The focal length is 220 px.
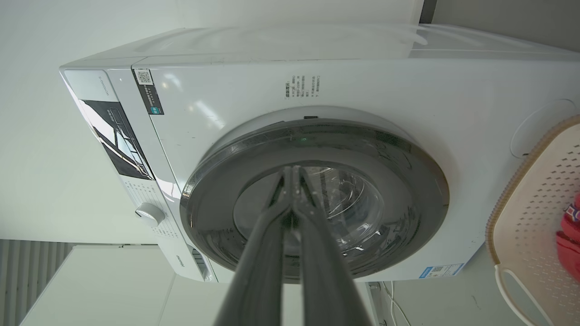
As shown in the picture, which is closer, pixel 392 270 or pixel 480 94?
pixel 480 94

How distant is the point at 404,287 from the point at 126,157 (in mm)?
1254

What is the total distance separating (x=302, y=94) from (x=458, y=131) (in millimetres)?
274

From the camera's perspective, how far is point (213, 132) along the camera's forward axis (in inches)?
13.80

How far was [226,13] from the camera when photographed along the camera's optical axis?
818mm

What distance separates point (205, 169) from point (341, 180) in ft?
0.912

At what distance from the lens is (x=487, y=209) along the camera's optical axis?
490mm

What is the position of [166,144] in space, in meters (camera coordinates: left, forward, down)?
(0.201, 0.368, -0.028)

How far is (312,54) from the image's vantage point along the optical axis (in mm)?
323

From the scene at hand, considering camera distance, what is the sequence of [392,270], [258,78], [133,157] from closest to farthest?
[258,78], [133,157], [392,270]

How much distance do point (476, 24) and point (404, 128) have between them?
1.788 ft

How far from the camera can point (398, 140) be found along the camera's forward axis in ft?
0.988

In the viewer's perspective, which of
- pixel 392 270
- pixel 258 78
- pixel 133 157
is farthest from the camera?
pixel 392 270

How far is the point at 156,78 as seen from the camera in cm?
30.2

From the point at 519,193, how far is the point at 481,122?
151 mm

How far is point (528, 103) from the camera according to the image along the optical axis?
341mm

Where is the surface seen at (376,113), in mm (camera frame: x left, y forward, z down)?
(-133, 337, -72)

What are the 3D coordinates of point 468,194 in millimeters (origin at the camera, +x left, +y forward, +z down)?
(-378, 456, 69)

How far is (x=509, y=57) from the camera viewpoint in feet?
1.014

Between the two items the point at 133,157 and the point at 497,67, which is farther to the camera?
the point at 133,157

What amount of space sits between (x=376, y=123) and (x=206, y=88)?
0.795ft

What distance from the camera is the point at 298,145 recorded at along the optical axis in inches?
12.19

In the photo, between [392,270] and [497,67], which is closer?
[497,67]
